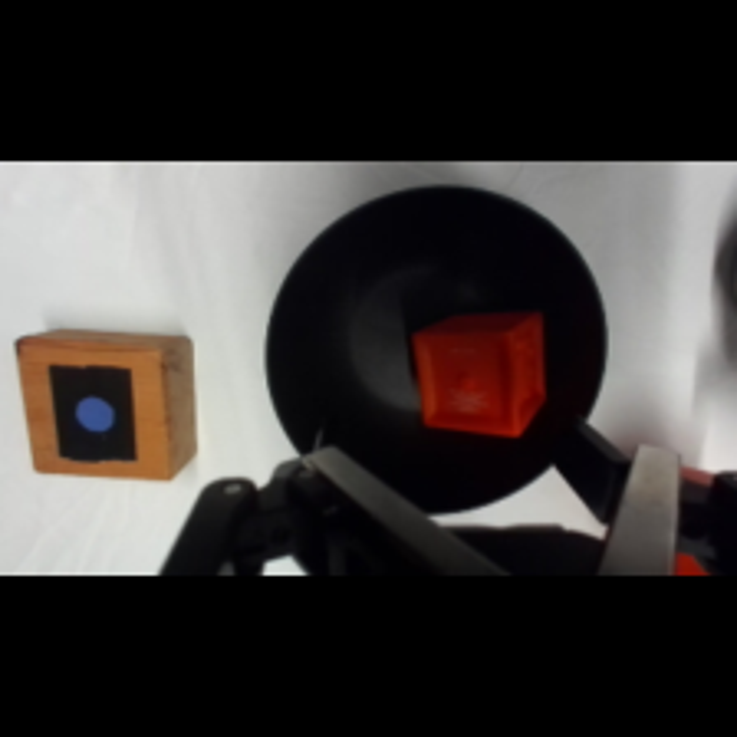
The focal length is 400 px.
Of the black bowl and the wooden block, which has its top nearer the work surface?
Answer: wooden block
